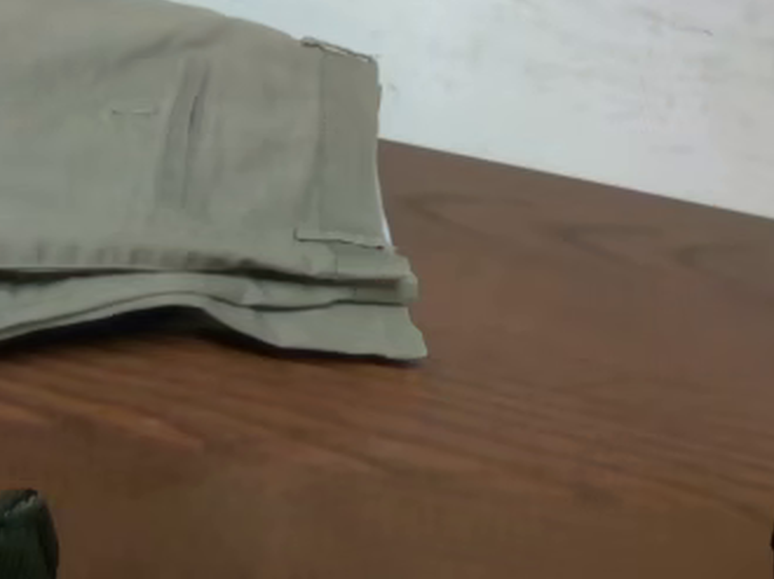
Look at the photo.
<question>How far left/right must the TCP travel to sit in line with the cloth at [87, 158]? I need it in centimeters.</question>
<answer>For the cloth at [87, 158]: 14.8 cm to the left.</answer>
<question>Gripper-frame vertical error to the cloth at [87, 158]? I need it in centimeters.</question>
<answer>The up/down move of the end effector in its own frame that lines it up with the cloth at [87, 158] is 3.7 cm down.</answer>
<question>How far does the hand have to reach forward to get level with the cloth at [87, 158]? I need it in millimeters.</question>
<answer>Looks like 253 mm.</answer>
